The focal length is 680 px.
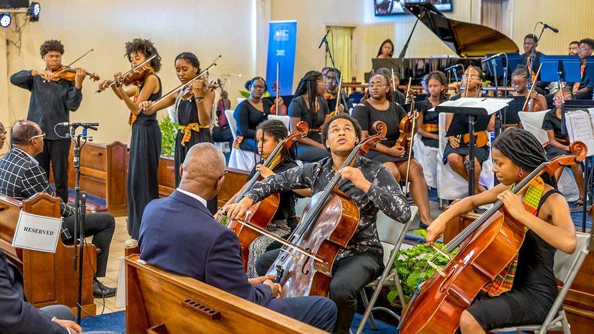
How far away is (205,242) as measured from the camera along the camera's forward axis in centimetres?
250

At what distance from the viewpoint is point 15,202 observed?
4.12m

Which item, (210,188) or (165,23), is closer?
(210,188)

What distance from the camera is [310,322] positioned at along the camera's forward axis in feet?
9.39

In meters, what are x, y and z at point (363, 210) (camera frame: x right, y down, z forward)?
(0.36, 0.23, 3.64)

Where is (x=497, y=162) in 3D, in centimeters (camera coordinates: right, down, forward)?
(91, -2, 306)

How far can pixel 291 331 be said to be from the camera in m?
2.03

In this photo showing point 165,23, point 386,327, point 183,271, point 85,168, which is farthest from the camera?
point 165,23

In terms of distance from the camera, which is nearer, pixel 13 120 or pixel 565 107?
pixel 565 107

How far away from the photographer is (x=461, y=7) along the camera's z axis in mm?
14141

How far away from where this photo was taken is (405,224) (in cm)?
359

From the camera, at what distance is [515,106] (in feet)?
23.1

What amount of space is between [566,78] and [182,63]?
519 cm

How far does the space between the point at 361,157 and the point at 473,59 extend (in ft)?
25.9

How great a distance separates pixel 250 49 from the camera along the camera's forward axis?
514 inches

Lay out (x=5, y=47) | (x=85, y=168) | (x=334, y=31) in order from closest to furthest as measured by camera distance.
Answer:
(x=85, y=168), (x=5, y=47), (x=334, y=31)

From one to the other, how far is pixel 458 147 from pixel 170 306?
420 centimetres

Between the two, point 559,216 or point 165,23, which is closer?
point 559,216

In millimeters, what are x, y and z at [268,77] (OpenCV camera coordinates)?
(-552, -1707, 12883)

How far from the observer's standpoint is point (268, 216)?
162 inches

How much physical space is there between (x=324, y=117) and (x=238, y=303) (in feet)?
16.4

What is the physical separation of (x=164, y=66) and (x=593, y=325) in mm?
9640

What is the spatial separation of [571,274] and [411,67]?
8.84 metres
